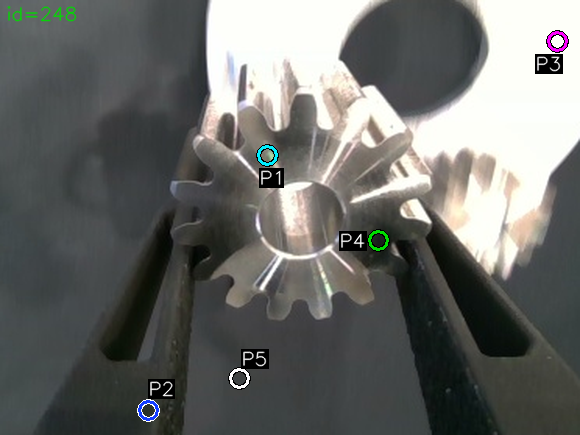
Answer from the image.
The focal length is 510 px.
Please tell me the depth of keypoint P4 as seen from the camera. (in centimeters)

10.0cm.

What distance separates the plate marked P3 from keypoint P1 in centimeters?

It comes to 13.6cm.

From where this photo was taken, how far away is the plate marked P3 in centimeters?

Close to 17.9cm.

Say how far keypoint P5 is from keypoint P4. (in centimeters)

They're about 16.6cm apart.

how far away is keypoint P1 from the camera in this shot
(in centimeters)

Depth: 9.2cm.

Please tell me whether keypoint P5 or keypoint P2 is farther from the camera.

Keypoint P5, by depth.

